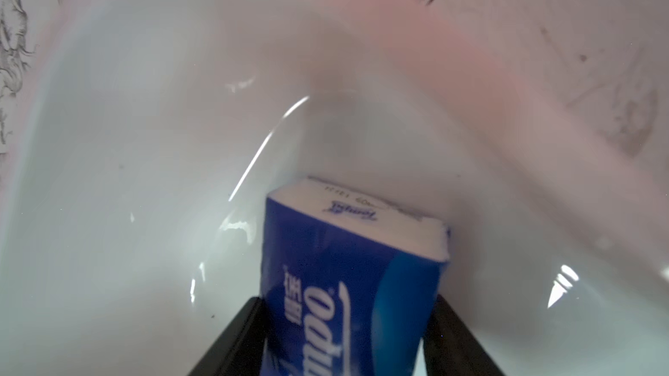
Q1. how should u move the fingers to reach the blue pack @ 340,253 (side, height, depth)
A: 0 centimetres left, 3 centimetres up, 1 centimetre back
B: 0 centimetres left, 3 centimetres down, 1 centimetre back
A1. A

